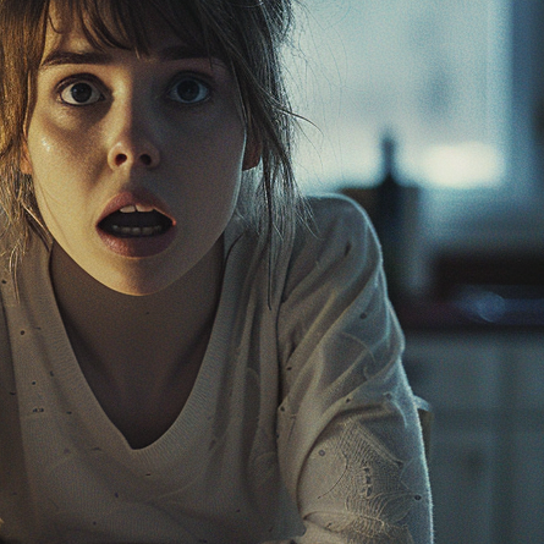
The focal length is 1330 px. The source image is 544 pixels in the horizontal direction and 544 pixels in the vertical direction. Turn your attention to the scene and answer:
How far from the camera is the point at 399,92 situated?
11.9ft

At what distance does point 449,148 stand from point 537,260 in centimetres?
38

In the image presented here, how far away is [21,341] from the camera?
1.13 meters

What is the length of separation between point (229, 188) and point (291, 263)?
6.4 inches

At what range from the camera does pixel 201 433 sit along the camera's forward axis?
1133 millimetres

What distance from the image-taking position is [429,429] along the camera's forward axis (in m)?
1.21

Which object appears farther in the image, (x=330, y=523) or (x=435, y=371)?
(x=435, y=371)

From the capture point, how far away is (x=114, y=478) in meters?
1.12

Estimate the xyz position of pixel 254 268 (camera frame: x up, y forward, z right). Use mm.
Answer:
(3, 1183, -15)

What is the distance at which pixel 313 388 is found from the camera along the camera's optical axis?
1.10 metres

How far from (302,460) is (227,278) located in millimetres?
179

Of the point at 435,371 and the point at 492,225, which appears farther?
the point at 492,225

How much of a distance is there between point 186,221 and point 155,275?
0.15 feet

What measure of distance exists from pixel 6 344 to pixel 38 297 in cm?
5

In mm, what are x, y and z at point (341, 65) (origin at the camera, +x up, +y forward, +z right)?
(552, 3590, 185)

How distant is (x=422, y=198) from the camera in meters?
3.34

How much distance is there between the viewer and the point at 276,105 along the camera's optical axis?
42.8 inches

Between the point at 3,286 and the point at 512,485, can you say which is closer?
the point at 3,286

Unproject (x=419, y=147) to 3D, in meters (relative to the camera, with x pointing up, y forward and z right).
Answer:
(0.34, 3.65, 0.40)

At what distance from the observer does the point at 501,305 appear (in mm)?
3276

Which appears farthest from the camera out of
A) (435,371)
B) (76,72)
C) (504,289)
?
(504,289)

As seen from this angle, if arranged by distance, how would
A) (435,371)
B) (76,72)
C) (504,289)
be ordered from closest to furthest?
(76,72) < (435,371) < (504,289)

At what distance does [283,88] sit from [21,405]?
13.7 inches
